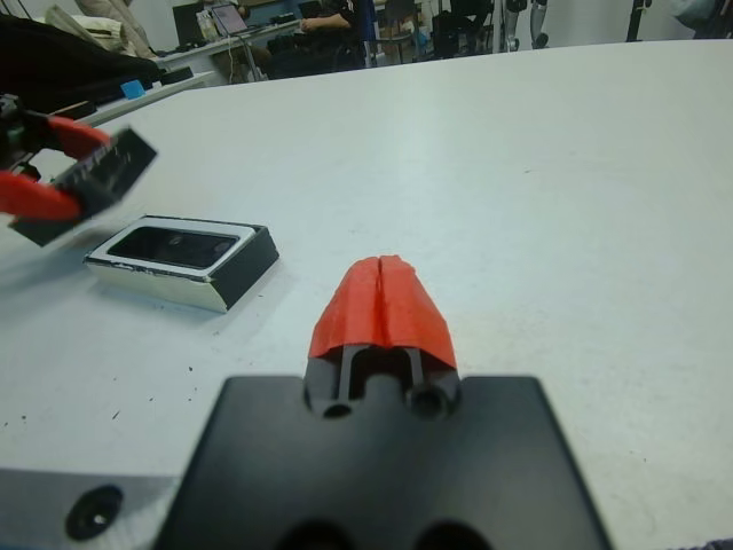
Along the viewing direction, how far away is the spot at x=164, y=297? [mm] 190 mm
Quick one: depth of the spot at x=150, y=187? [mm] 338 mm
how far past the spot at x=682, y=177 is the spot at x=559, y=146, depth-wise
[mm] 55 mm
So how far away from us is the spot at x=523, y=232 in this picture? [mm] 184 mm
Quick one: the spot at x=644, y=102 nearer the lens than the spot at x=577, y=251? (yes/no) No
